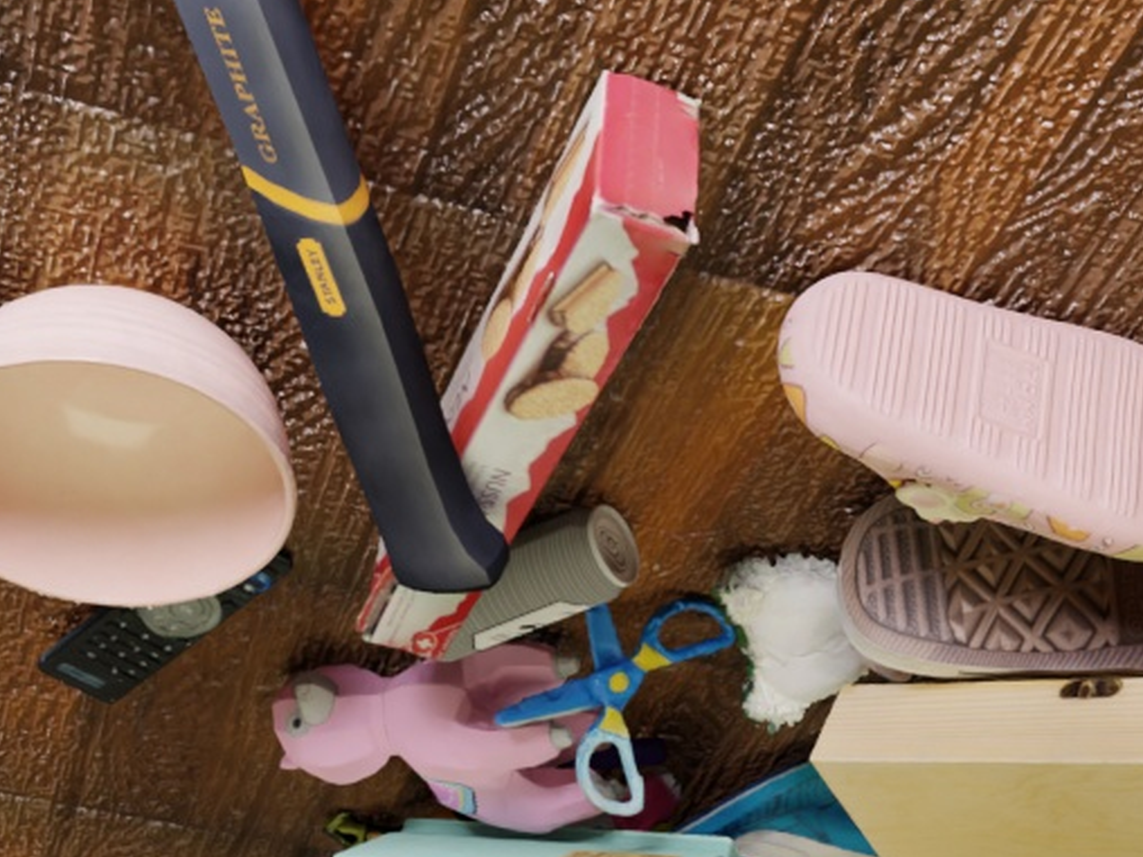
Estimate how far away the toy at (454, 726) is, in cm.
102.3
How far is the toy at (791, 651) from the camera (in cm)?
96.1
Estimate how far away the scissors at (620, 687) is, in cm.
96.6
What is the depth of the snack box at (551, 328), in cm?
80.6
